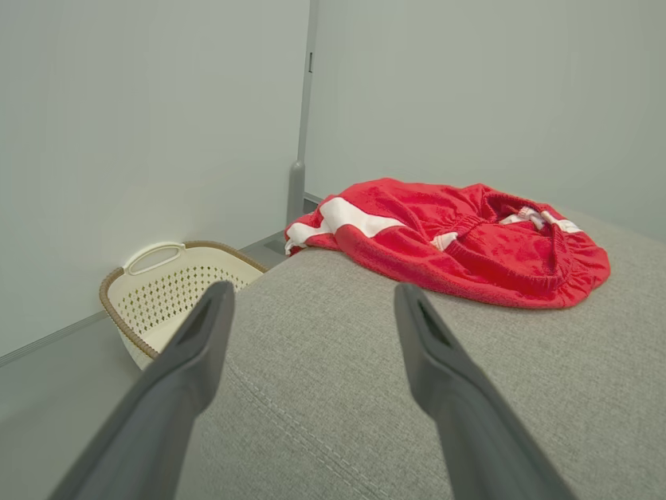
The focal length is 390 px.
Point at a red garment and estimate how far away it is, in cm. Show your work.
Location: (441, 240)
Edge pixels: (320, 204), (608, 274)
Apparent span = sqrt((608 - 320)^2 + (274 - 204)^2) = 296 px
True span: about 27.1 cm
Depth = focal length * true span / apparent span = 390 * 27.1 / 296 = 35.7 cm
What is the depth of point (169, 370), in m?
0.074
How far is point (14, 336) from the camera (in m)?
0.549
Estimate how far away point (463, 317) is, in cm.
29.3
